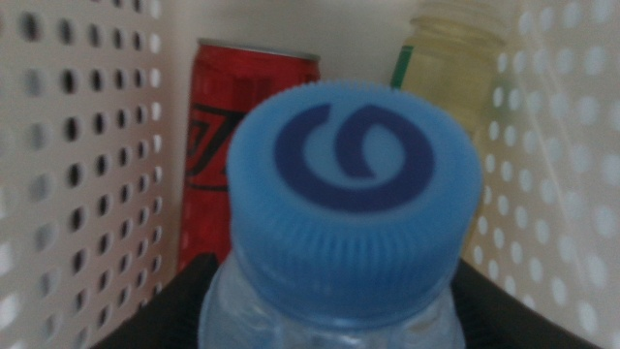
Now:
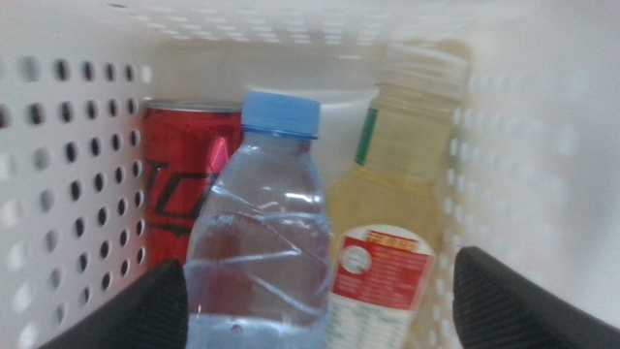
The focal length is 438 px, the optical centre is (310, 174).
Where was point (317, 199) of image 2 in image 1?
moved
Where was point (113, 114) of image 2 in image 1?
[115, 44]
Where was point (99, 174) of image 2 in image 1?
[99, 114]
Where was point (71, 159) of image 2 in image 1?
[66, 91]
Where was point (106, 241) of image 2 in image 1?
[107, 193]
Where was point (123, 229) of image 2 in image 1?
[127, 181]
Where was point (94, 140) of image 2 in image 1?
[93, 71]
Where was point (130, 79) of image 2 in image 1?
[133, 5]
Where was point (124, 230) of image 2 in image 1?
[128, 182]
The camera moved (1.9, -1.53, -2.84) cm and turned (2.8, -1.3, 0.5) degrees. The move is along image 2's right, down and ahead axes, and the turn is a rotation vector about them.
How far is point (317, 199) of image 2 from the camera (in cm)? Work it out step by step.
Match in image 1: it moved, so can't triangulate
Depth ≈ 18.2 cm
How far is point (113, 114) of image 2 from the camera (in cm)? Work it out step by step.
Match in image 1: (115, 44)
Lens distortion: small
Without the rotation = (115, 44) rotated by (-2.8, 1.3, -0.5) degrees = (128, 70)
Parallax in y = 70 - 114 = -44 px
Pixels from centre = 70 - 174 = -104 px
Depth = (focal length × move down - pixels from centre × move ahead) / parallax = (438 × (-1.53) - (-104) × (-2.84)) / (-44) = (-670.14 - 295.36) / (-44) = -965.5 / (-44) = 21.9 cm
